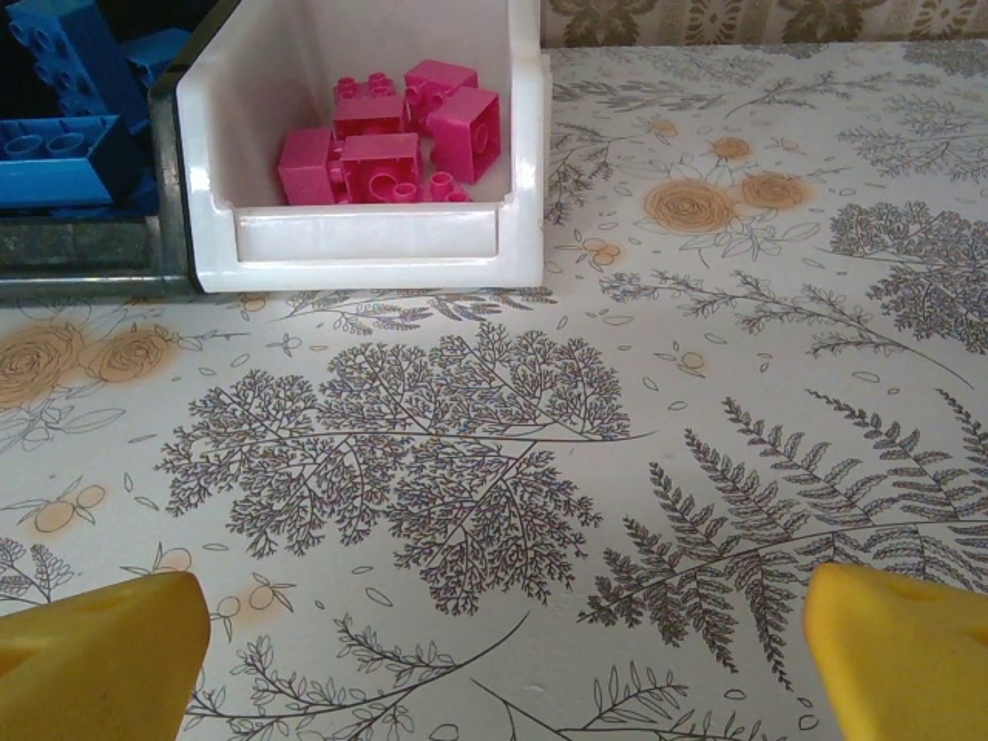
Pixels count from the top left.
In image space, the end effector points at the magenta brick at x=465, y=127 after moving up.
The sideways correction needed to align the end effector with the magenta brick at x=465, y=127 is 0.014 meters to the left.
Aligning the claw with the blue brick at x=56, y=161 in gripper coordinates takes 0.158 meters to the left and 0.049 meters up.
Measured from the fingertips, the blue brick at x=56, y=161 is 0.227 meters away.
